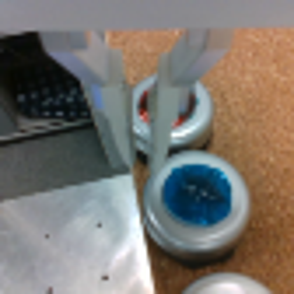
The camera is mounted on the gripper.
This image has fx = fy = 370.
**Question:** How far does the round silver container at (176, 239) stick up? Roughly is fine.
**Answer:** 4 cm

